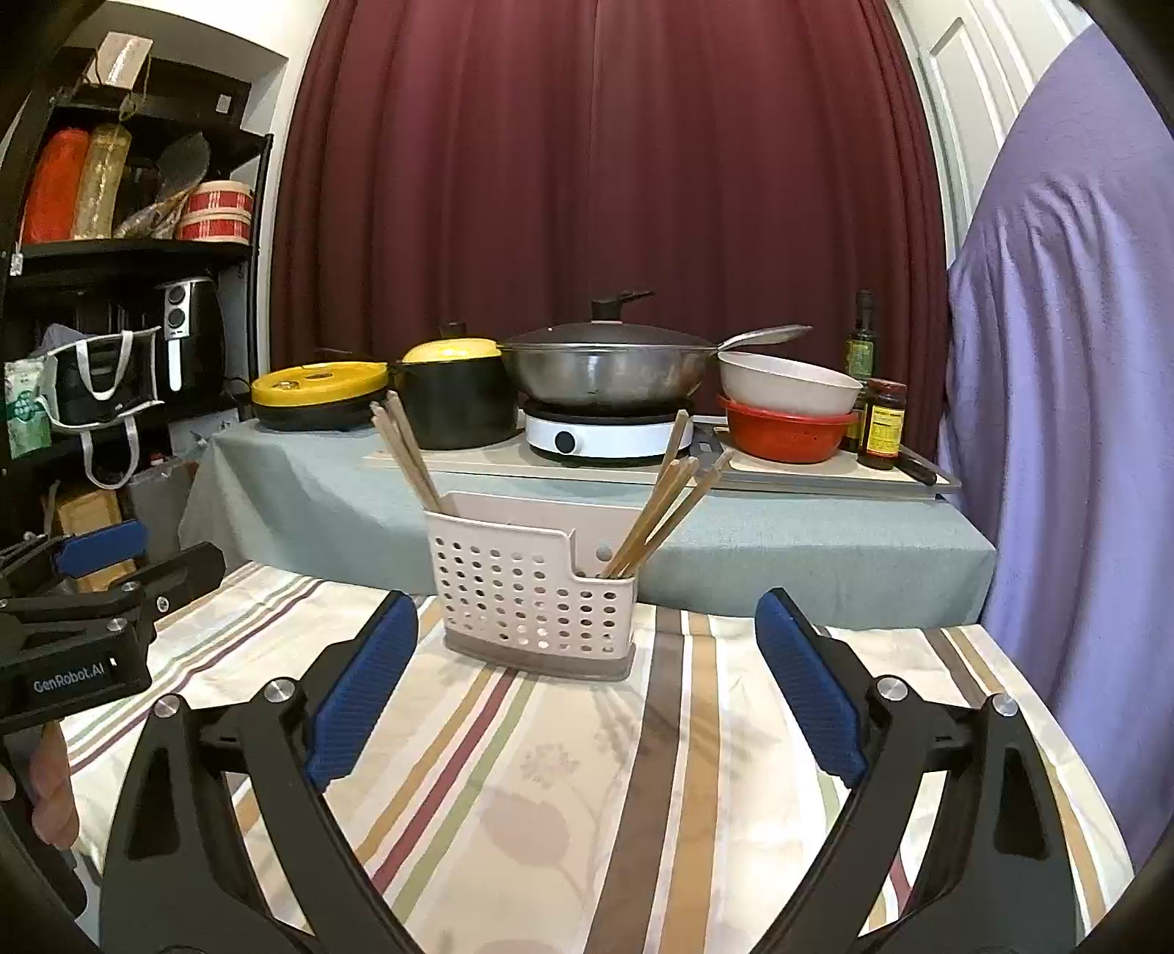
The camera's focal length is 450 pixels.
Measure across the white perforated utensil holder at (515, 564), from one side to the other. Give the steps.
Real size: about 15.7 cm
Opposite edges: (521, 669), (536, 500)
Size in pixels = sqrt((536 - 521)^2 + (669 - 500)^2) = 170 px
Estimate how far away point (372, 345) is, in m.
1.11
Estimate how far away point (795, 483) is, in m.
0.55
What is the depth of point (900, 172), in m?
0.59
